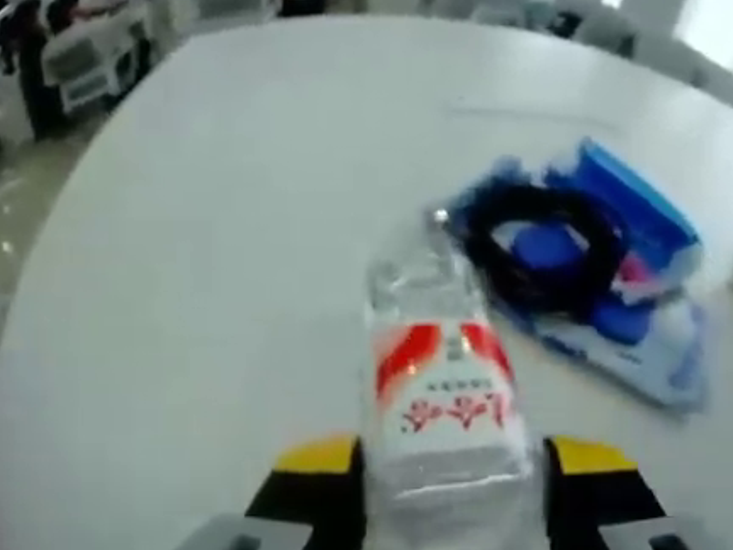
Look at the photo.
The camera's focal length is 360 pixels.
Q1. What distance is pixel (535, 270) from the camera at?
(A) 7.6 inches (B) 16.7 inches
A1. (A)

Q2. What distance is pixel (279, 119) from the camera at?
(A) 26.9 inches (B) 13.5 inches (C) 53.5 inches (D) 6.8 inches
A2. (B)

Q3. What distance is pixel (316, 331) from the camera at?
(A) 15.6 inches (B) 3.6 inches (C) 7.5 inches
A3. (C)

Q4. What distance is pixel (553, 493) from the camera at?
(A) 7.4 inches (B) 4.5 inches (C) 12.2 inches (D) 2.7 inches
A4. (D)

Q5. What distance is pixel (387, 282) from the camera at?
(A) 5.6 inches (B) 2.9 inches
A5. (A)

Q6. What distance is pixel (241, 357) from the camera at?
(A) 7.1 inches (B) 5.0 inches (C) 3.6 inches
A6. (A)

